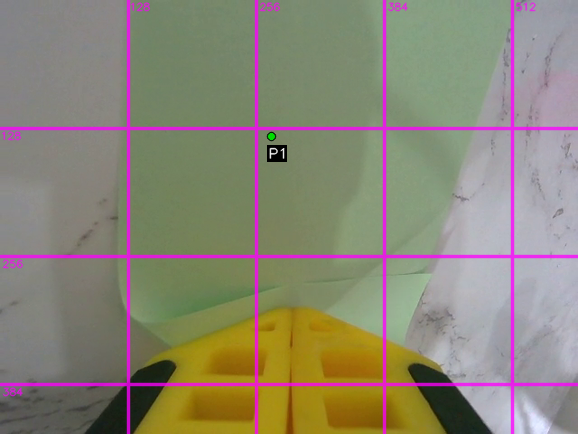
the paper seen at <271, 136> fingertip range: 52 millimetres
